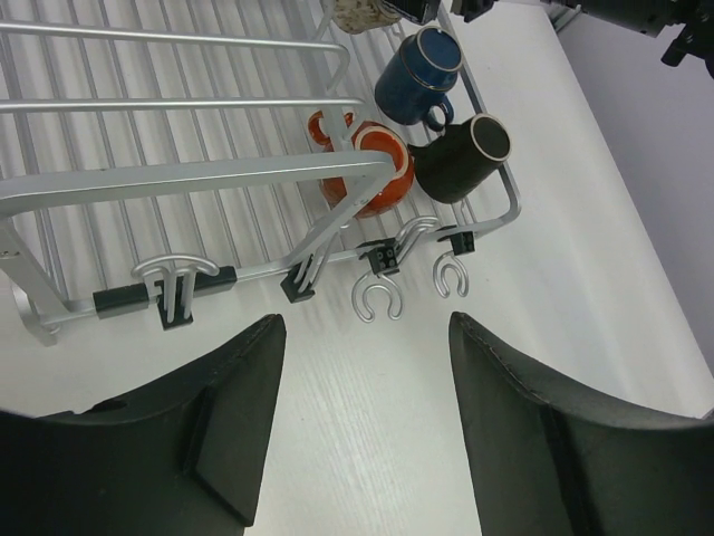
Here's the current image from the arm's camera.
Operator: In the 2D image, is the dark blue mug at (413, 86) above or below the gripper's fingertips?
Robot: above
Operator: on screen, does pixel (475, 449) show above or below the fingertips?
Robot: below
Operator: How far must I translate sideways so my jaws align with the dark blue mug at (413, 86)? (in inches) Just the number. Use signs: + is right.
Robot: +1.7
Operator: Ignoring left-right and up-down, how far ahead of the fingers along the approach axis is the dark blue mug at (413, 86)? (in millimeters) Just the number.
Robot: 316
